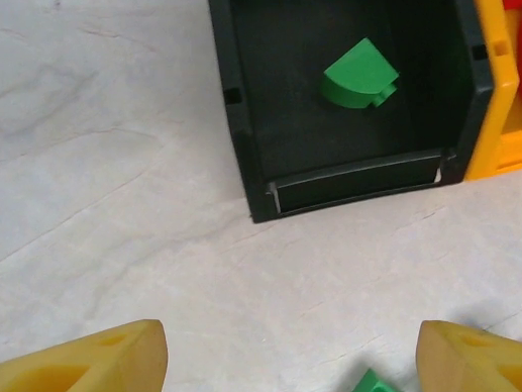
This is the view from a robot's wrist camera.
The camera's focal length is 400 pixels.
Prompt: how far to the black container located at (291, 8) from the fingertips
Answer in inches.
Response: 8.7 in

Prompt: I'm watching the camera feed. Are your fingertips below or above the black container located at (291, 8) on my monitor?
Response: below

